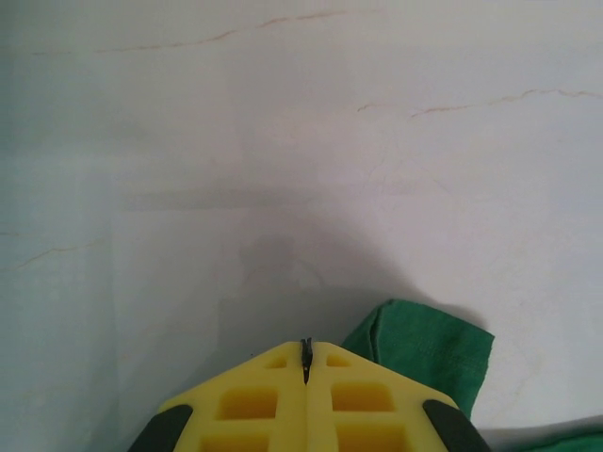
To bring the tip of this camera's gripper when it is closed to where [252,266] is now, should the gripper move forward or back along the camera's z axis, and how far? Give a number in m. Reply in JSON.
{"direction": "forward", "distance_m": 0.106}

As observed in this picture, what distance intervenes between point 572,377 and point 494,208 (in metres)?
0.11

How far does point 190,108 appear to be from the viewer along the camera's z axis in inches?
7.97

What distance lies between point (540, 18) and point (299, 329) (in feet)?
0.78

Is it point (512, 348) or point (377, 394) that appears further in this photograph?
point (512, 348)

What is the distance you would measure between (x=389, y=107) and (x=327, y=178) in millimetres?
56

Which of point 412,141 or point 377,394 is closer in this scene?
point 377,394

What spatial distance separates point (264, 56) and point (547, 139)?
17.6cm

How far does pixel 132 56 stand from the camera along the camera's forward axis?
0.661 feet

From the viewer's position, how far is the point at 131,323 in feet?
0.63

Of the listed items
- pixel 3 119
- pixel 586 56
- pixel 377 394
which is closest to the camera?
pixel 377 394

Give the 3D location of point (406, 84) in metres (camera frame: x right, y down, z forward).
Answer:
(0.061, -0.083, 0.215)

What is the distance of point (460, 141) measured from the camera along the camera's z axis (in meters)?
0.22

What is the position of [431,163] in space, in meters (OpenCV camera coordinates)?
(0.075, -0.036, 0.213)

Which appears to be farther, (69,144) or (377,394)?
(69,144)

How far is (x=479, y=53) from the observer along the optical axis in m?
0.22

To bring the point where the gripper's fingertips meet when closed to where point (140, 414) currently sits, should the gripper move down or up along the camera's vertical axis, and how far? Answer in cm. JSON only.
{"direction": "down", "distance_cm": 6.2}

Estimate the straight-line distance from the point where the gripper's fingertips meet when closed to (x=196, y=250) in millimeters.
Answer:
120

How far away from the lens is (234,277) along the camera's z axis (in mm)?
198

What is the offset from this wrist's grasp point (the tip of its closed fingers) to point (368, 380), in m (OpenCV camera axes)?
(0.011, -0.005, -0.023)

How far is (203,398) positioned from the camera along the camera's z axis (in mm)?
65

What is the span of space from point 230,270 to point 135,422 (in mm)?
91

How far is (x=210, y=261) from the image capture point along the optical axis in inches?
7.77

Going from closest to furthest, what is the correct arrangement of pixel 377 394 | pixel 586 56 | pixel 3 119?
pixel 377 394
pixel 3 119
pixel 586 56

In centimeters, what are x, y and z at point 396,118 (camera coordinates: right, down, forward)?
(5.4, -6.2, 21.3)

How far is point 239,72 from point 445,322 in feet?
0.59

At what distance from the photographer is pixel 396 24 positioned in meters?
0.22
